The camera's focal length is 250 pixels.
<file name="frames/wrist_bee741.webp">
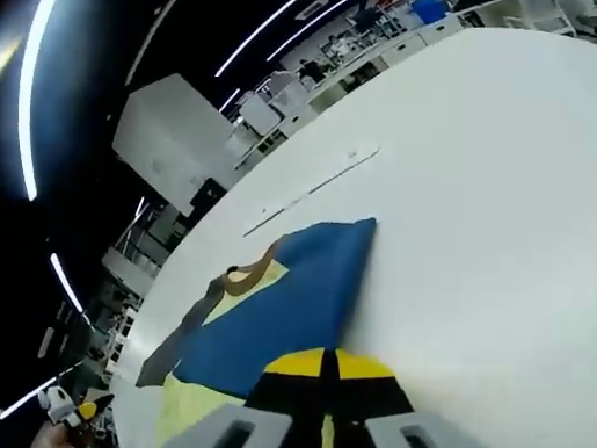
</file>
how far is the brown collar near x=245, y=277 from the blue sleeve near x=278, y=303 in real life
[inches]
4.5
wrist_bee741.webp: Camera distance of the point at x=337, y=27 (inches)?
172.3
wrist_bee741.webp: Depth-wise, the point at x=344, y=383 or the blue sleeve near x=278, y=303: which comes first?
point at x=344, y=383
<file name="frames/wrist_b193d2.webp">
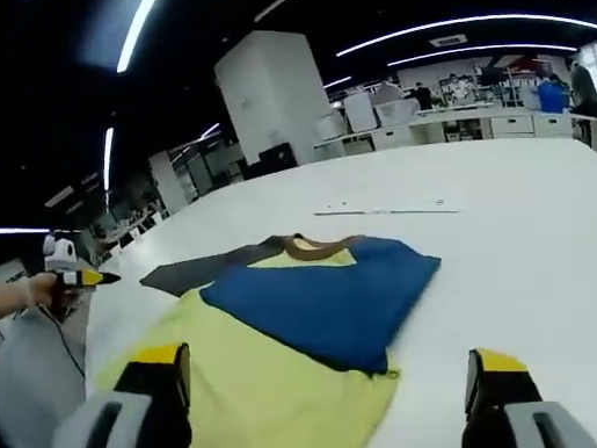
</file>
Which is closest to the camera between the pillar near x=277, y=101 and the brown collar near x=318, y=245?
brown collar
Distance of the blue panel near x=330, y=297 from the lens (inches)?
9.5
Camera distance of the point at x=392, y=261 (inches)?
10.1
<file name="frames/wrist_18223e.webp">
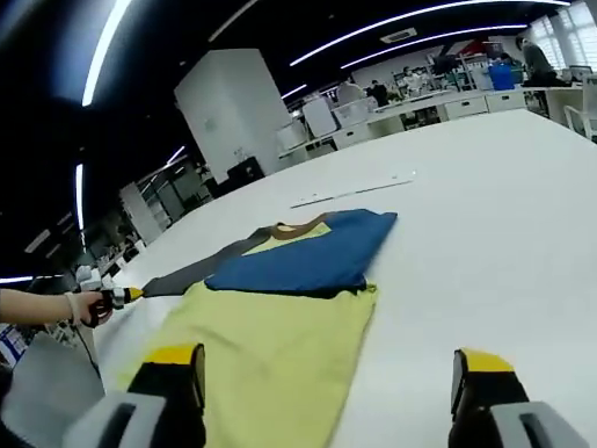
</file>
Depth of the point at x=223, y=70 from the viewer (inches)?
99.8
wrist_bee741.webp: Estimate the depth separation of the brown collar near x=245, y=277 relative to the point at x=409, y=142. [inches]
1.9
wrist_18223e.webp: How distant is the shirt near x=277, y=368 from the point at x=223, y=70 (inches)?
128.6
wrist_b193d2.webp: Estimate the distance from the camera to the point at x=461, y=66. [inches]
154.4
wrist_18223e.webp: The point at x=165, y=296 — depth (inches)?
18.7
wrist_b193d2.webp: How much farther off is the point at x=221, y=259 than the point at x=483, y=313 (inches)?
12.6
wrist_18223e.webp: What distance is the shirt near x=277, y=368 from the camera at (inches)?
7.2
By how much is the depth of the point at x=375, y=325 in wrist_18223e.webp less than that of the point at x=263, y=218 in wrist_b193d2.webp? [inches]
17.6
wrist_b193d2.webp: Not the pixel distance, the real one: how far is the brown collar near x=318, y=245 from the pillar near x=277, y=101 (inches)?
105.1
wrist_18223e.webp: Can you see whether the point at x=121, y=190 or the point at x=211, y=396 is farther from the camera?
point at x=121, y=190
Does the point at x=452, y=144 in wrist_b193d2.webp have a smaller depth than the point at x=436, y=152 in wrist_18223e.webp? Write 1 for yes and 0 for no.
0
